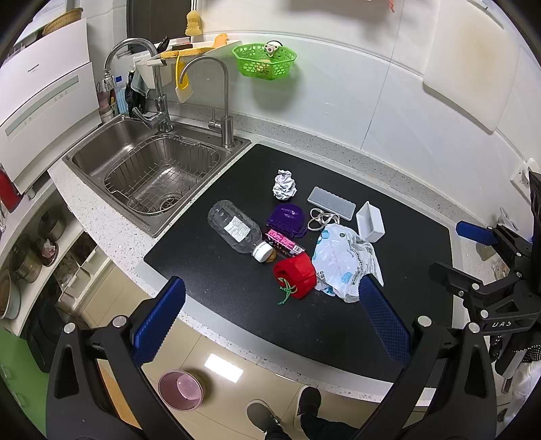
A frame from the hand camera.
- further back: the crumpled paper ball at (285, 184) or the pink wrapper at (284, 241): crumpled paper ball
